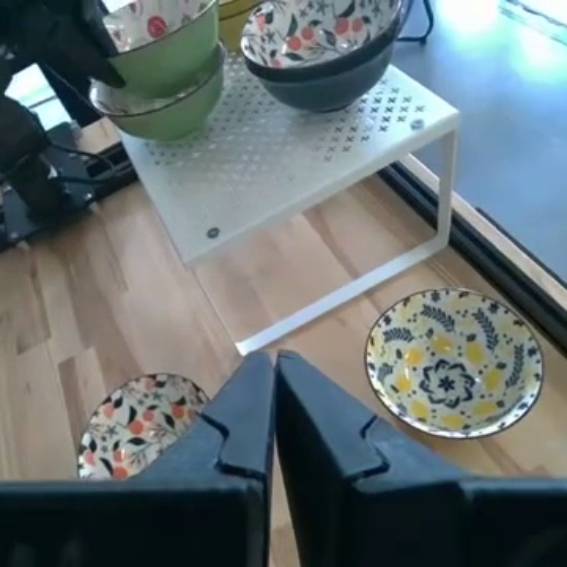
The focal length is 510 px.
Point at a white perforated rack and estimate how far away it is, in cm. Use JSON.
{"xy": [273, 156], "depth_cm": 40.2}
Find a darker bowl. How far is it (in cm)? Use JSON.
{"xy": [325, 93], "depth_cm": 36.4}
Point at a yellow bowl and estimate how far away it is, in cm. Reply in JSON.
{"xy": [455, 364], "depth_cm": 41.0}
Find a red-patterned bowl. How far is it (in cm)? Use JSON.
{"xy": [144, 416], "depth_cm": 45.1}
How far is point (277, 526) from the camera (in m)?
0.390
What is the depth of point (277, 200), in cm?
37.2
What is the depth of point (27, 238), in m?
0.658
